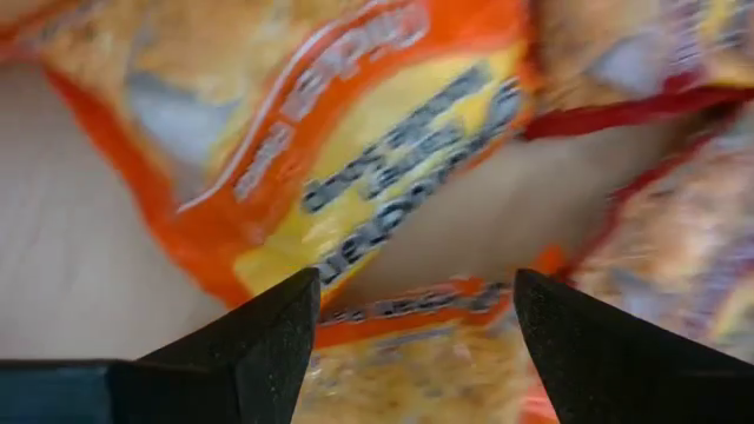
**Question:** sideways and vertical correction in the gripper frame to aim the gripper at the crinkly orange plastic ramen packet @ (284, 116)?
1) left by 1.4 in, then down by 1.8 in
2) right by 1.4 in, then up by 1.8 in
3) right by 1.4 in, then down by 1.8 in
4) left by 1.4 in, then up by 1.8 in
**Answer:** 4) left by 1.4 in, then up by 1.8 in

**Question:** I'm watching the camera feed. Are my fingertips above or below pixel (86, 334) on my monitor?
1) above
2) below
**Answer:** 1) above

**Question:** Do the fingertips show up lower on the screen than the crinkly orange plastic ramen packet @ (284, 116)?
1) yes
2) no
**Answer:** 1) yes

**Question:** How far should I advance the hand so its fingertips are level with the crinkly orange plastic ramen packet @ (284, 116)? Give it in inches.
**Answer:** 0.3 in

